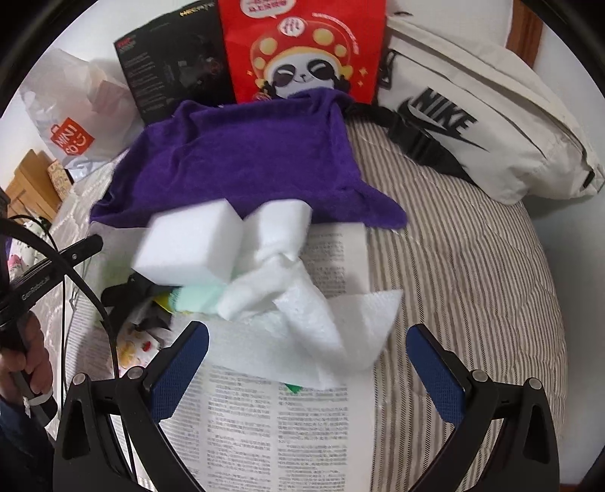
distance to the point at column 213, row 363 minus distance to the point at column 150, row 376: 9.8 centimeters.
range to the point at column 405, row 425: 13.5 centimeters.
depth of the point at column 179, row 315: 16.6 centimeters.
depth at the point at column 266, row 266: 14.9 centimeters.
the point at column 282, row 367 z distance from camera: 15.6 centimeters.
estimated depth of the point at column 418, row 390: 14.9 centimeters.
